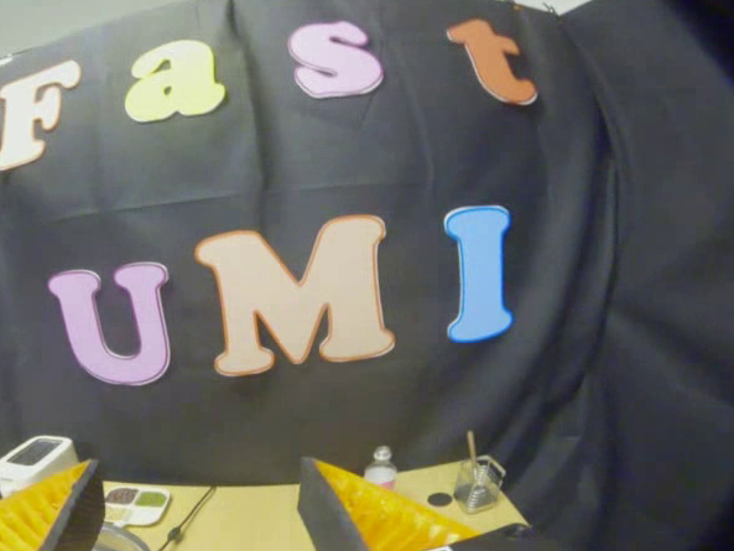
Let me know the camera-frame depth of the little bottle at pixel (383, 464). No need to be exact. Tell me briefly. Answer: I'd say 66 cm.
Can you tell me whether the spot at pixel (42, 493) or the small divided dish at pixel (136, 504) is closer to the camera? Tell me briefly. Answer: That would be the spot at pixel (42, 493).
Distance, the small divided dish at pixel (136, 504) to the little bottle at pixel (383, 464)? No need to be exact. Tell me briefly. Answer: That's roughly 52 cm.
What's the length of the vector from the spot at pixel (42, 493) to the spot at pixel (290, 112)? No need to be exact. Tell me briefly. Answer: 79 cm
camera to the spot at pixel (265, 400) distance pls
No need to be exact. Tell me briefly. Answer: 77 cm or so.
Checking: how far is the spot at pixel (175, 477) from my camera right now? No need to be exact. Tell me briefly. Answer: Estimated at 74 cm.
